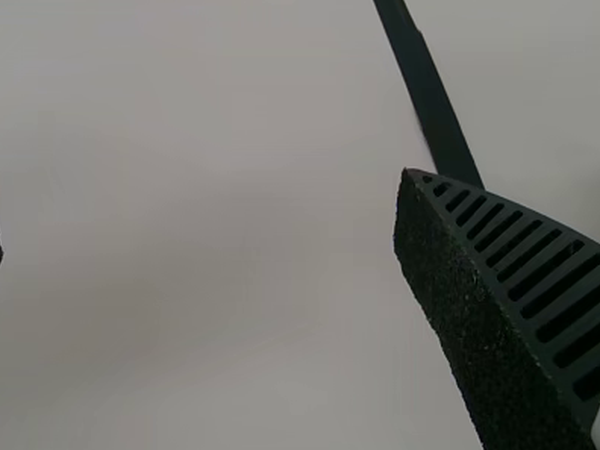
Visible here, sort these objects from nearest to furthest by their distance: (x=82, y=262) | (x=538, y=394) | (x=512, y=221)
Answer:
1. (x=538, y=394)
2. (x=512, y=221)
3. (x=82, y=262)

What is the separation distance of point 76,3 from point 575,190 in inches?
12.37

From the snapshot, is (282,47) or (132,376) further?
(282,47)

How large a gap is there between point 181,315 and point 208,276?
0.023 metres

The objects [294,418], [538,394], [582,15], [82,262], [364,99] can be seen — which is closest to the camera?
[538,394]

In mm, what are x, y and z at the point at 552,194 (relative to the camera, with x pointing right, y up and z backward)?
(122, 15, -304)

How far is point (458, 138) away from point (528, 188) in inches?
1.66

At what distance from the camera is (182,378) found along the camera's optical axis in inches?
10.04

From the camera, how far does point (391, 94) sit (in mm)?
333

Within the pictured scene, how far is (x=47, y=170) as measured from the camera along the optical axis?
12.01 inches

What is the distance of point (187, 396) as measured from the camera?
251 mm

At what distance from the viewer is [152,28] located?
1.174 feet

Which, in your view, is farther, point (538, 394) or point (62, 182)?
point (62, 182)

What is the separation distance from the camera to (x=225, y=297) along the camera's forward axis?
27.4 cm

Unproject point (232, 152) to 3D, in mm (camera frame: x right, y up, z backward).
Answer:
(-36, 39, -312)

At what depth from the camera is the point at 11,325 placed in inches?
10.37

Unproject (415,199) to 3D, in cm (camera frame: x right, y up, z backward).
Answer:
(2.1, 0.5, -11.3)

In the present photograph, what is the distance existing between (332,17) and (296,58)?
4.0 cm

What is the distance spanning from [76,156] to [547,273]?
0.273m

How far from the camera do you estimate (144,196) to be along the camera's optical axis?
0.980 feet

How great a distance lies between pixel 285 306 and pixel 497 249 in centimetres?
18.5

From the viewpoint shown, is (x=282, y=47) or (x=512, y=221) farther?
(x=282, y=47)

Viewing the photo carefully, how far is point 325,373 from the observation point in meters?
0.259
